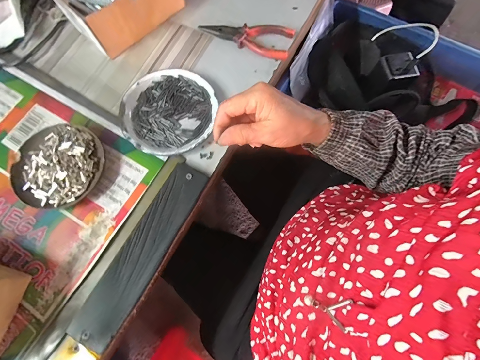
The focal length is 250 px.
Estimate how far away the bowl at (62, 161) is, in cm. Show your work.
Opposite edges: (10, 166), (104, 166)
Real size ≈ 12.2 cm
Size in the image = 104 − 10 = 94 px
Distance from the camera = focal length × real size / size in the image = 250 × 12.2 / 94 = 32.4 cm
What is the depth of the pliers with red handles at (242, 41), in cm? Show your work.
Opposite edges: (197, 26), (288, 53)
Real size ≈ 14.8 cm
Size in the image = √((288 − 197)² + (53 − 26)²) = 95 px
Distance from the camera = focal length × real size / size in the image = 250 × 14.8 / 95 = 38.9 cm
